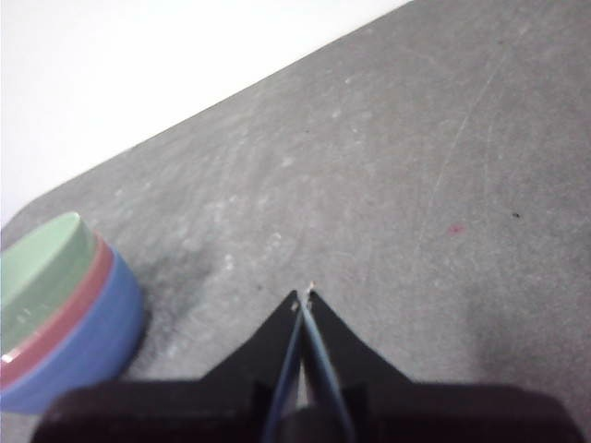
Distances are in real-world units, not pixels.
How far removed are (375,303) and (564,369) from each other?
10.9 cm

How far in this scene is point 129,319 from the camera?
33.4 centimetres

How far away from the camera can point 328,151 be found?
0.445m

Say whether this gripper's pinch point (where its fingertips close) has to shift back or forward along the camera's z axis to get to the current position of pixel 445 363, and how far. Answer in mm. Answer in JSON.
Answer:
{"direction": "forward", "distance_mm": 86}

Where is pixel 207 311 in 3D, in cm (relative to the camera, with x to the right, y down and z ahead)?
(-8.1, 7.7, 35.1)

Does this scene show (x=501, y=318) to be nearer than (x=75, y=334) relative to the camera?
Yes

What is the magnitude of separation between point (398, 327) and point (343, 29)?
23.74 inches

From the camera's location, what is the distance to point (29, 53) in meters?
0.767

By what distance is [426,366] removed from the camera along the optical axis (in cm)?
22.4

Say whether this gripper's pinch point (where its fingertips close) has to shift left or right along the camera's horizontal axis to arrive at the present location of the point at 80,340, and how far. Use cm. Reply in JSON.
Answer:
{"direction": "left", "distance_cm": 15.6}

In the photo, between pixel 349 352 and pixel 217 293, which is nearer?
pixel 349 352

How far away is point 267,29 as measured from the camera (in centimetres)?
71.8

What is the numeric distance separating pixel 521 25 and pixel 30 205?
1022mm

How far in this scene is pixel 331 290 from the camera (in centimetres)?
29.8

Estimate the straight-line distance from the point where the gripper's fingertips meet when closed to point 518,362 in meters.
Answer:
0.132

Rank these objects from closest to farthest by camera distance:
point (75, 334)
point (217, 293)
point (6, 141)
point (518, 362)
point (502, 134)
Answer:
point (518, 362)
point (75, 334)
point (502, 134)
point (217, 293)
point (6, 141)

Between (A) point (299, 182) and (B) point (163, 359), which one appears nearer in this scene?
(B) point (163, 359)

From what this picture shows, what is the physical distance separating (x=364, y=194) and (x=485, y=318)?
0.160 m

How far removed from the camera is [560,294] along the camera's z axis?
215mm

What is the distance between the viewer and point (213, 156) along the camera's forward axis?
1.984 ft

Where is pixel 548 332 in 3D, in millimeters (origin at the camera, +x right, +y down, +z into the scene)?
(120, 55, 205)

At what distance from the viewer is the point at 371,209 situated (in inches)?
13.41

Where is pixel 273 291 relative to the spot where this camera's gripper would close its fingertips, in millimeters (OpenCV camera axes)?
(-23, 30, 194)

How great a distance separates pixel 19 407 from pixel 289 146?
1.170 ft

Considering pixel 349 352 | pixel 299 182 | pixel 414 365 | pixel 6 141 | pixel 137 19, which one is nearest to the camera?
pixel 349 352

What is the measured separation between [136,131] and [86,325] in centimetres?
64.4

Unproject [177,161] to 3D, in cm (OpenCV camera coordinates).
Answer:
(-20.1, -9.5, 66.8)
